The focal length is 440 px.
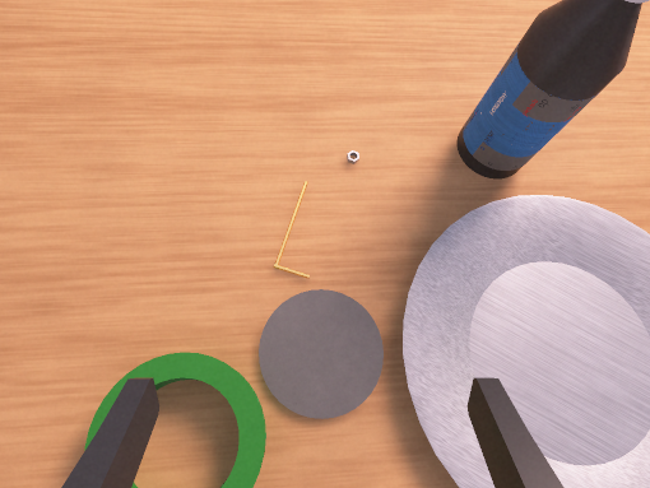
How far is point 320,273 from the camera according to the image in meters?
0.344

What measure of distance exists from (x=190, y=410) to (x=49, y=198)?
0.655ft

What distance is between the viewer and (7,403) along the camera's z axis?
0.293 meters

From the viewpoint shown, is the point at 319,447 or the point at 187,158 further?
the point at 187,158

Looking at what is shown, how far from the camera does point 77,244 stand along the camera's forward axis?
0.333 meters

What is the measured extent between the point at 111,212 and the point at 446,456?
301 millimetres

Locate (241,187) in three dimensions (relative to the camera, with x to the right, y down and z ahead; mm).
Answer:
(-69, -47, 361)

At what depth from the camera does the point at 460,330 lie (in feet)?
1.091

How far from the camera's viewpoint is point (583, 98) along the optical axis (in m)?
0.285

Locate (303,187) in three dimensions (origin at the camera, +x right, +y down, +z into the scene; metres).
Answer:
(-0.018, -0.047, 0.364)

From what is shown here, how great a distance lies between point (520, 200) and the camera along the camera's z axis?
0.363 m

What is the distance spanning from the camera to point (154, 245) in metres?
0.338

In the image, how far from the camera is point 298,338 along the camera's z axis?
32.2 cm

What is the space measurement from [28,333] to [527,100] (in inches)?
15.02

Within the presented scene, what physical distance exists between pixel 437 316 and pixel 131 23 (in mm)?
382
